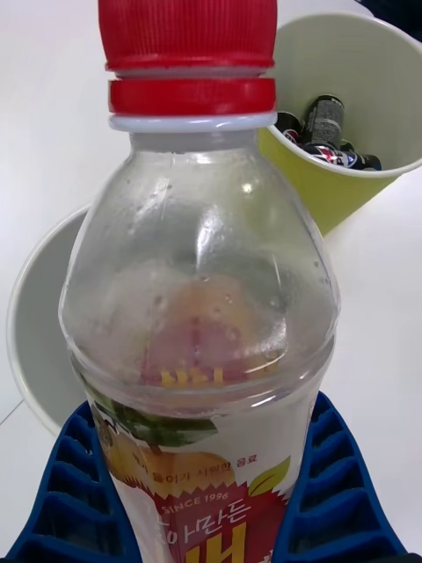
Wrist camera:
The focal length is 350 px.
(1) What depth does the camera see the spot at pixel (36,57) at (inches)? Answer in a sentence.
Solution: The depth of the spot at pixel (36,57) is 22.8 in.
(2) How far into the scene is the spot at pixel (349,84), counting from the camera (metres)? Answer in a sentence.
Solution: In this image, the depth of the spot at pixel (349,84) is roughly 0.410 m.
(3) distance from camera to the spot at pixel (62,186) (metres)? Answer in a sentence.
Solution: Measured from the camera, the spot at pixel (62,186) is 0.511 m away.
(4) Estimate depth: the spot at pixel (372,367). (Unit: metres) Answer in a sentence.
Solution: The camera sees the spot at pixel (372,367) at a depth of 0.479 m.
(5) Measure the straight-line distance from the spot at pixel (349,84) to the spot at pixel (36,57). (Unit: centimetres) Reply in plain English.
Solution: Straight-line distance, the spot at pixel (349,84) to the spot at pixel (36,57): 51.0 cm.
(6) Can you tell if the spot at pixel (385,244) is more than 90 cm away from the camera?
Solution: no
